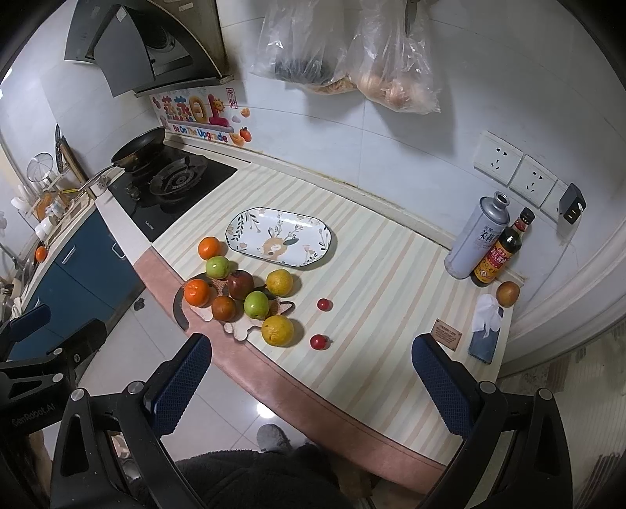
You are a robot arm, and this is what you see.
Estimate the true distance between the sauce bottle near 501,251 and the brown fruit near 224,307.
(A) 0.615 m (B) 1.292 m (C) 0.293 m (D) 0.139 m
A
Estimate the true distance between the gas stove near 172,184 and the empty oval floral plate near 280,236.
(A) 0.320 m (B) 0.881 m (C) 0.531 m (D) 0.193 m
C
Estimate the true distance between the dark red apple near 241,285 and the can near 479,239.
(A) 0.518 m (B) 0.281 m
A
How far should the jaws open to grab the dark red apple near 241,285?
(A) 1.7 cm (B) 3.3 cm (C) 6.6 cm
C
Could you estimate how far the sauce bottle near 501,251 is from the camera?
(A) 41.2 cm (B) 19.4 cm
A
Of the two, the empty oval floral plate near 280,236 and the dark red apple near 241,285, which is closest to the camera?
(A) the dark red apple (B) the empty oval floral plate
A
